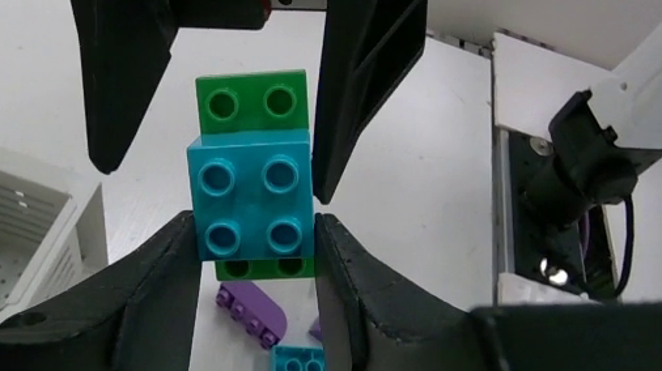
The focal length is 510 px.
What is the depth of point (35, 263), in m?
0.28
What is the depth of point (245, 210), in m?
0.13
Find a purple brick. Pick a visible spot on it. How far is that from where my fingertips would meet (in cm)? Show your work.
Where the fingertips would meet: at (255, 223), depth ≈ 14.9 cm
Purple brick: at (250, 307), depth ≈ 39.3 cm
Ahead = object depth - fingertip depth = 39.3 - 14.9 = 24.4 cm
Right of the fingertips ≈ -1.4 cm
Down from the fingertips ≈ 9.1 cm
Total distance = √(ahead² + right² + down²) = √(24.4² + (-1.4)² + 9.1²) = 26.1 cm
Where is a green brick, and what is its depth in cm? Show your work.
Pixel: (267, 101)
Edges: (198, 105), (307, 99)
Span in the image = √((307 - 198)² + (105 - 99)²) = 109 px
Real span ≈ 2.9 cm
Distance from the camera = focal length · real span / span in the image = 510 · 2.9 / 109 = 13.6 cm
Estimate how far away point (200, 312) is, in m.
0.41
